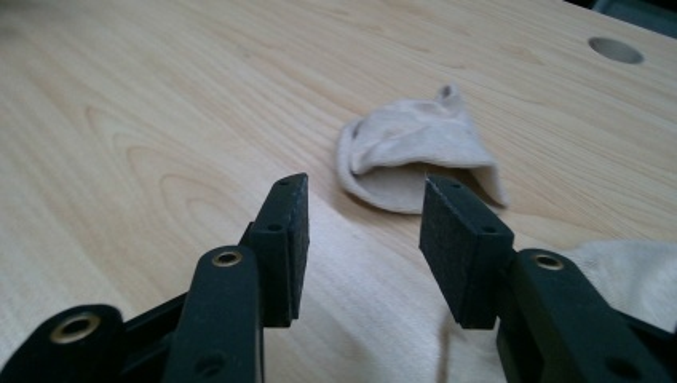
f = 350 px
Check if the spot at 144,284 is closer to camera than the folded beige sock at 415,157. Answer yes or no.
Yes

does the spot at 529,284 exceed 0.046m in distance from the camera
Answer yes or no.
Yes

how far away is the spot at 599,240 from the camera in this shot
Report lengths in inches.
6.9in

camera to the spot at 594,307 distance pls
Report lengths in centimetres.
5.6cm

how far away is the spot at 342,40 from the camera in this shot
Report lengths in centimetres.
28.0cm

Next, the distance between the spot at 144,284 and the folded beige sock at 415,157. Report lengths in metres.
0.128m

